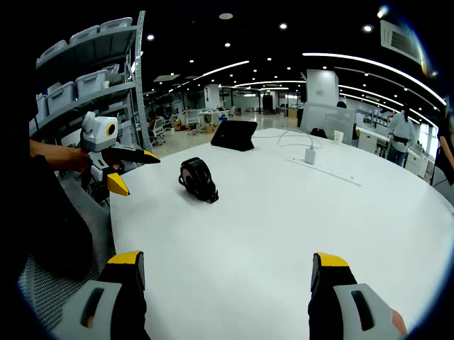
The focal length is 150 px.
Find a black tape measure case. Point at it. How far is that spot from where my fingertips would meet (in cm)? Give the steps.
Where the fingertips would meet: pixel (233, 248), depth ~ 12.5 cm
Black tape measure case: pixel (194, 177), depth ~ 32.5 cm
Forward = object depth - fingertip depth = 32.5 - 12.5 = 20.0 cm
Right of the fingertips ~ -7.9 cm
Down from the fingertips ~ -6.8 cm
Straight-line distance = sqrt(forward**2 + right**2 + down**2) = sqrt(20.0**2 + (-7.9)**2 + (-6.8)**2) = 22.6 cm
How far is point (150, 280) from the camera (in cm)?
16.1
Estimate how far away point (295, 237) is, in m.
0.223
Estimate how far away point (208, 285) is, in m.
0.162
